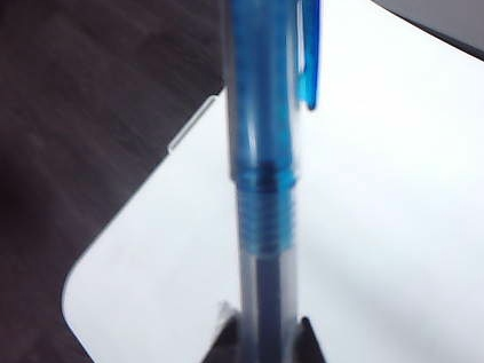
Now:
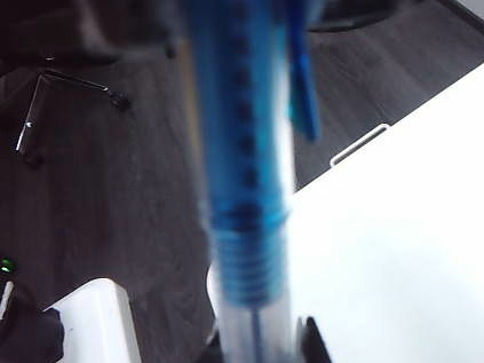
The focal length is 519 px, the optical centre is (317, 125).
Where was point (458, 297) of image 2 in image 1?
[318, 234]
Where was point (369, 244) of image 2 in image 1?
[224, 215]
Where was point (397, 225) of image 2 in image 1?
hidden
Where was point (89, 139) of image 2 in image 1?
out of view
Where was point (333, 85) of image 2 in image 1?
[176, 72]
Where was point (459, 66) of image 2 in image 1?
hidden
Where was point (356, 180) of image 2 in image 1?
[197, 157]
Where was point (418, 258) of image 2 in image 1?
hidden
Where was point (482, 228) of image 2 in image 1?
[324, 163]
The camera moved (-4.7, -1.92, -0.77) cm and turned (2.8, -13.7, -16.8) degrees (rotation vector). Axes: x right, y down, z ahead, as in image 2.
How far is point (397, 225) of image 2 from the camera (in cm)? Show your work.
Match in image 1: hidden, so can't triangulate
Depth ~ 53.4 cm
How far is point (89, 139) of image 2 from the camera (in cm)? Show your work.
Match in image 1: out of view, so can't triangulate
Depth ~ 196.8 cm
